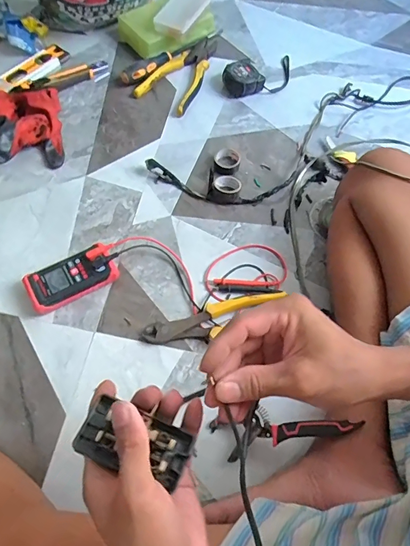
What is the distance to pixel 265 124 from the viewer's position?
733 mm

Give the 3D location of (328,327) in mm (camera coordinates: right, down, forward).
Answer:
(86, 38, 284)

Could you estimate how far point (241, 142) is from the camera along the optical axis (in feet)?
2.34

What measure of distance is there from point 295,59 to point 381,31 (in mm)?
224

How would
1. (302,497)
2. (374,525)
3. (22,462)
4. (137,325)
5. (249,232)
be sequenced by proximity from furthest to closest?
(249,232) > (137,325) > (22,462) > (302,497) > (374,525)

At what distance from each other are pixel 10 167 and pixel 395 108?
0.69 meters

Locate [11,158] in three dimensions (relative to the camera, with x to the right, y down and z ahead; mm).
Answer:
(-307, -182, 647)

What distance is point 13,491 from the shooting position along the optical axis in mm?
397

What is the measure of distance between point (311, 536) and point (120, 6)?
0.87 meters

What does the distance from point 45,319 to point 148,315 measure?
141 mm

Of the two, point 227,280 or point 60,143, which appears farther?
point 60,143

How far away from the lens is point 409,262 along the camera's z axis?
0.50 m

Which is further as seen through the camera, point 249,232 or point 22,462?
point 249,232

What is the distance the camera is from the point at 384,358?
0.941ft

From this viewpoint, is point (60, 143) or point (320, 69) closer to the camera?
point (60, 143)

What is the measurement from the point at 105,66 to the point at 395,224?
23.58 inches

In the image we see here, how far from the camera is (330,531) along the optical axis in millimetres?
368

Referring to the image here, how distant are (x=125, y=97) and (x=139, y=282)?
14.63 inches

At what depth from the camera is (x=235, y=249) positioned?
0.62 metres

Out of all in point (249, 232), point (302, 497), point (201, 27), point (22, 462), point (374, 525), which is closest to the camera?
point (374, 525)

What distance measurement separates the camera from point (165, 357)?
54.1 cm

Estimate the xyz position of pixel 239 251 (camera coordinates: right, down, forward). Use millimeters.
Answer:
(53, -32, 619)

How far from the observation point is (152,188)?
664mm
